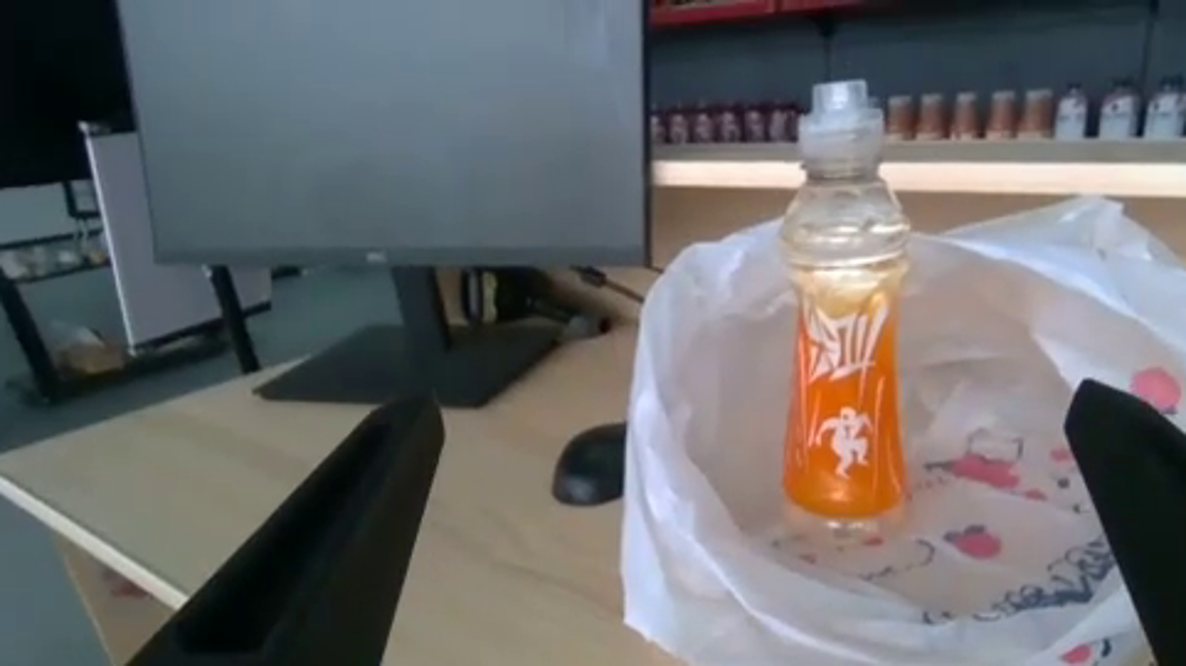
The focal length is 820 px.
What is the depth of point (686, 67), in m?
2.358
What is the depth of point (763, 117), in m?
2.139
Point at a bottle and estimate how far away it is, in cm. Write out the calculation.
Position in the image: (844, 223)
Opposite edges: (844, 82), (844, 536)
Size in the image = 536 - 82 = 454 px
Physical size ≈ 23.7 cm
Depth = focal length * physical size / size in the image = 820 * 23.7 / 454 = 42.8 cm
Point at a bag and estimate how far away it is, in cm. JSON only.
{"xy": [844, 632], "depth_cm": 36.3}
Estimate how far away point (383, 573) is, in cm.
9.8
